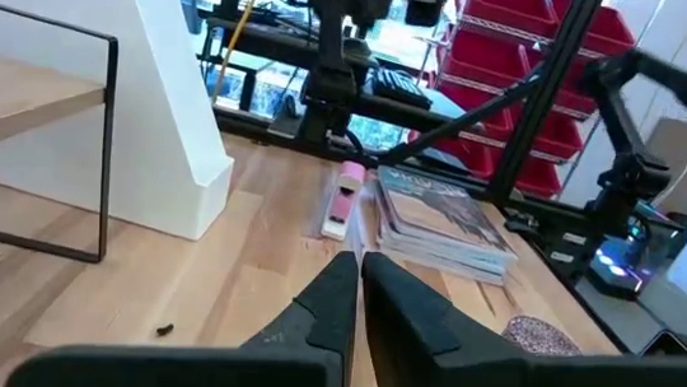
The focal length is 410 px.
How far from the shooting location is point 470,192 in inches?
31.62

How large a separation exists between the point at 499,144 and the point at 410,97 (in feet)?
0.740

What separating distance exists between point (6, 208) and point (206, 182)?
0.174 m

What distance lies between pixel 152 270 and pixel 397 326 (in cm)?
30.5

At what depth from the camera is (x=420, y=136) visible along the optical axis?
0.765 metres

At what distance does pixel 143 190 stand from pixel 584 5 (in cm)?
72.0

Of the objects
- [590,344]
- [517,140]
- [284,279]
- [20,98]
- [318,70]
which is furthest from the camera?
[517,140]

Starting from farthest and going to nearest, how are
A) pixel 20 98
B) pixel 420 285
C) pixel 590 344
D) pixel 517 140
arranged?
pixel 517 140
pixel 590 344
pixel 20 98
pixel 420 285

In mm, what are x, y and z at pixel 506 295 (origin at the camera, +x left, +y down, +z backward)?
(-182, 115, -468)

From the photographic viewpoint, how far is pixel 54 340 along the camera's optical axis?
246 millimetres

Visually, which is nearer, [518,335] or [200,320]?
[200,320]

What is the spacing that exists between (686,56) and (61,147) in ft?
9.962

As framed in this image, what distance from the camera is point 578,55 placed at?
30.09 inches

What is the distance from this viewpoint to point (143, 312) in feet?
0.935

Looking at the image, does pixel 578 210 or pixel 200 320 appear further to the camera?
pixel 578 210

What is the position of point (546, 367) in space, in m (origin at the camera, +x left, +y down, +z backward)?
(-0.017, 0.014, -0.034)

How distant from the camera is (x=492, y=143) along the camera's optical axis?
861 mm

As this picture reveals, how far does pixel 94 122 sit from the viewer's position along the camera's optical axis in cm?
34.4

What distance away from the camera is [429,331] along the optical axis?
0.064 meters

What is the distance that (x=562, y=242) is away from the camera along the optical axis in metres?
0.864

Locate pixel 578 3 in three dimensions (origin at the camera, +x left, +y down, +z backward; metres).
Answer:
(-0.380, -0.309, -0.687)

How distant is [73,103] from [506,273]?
492 mm

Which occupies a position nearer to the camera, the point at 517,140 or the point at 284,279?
the point at 284,279
